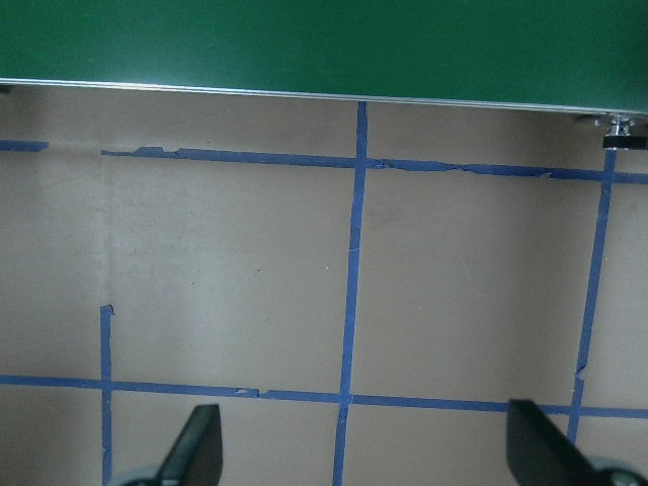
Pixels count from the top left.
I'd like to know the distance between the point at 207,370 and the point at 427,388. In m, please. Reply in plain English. The point at 427,388 lies at a distance from the point at 207,370 of about 0.229 m.
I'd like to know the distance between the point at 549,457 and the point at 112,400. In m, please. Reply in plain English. The point at 112,400 lies at a distance from the point at 549,457 of about 0.480 m.
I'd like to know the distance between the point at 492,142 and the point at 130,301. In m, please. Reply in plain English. The point at 130,301 lies at a distance from the point at 492,142 of about 0.392 m.
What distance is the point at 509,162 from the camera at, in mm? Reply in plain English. The point at 509,162 lies at roughly 453 mm from the camera.
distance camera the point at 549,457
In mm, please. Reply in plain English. From the viewpoint of this photo, the point at 549,457 is 117 mm away.
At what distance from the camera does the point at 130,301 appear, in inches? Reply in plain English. Looking through the camera, the point at 130,301 is about 18.7 in away.
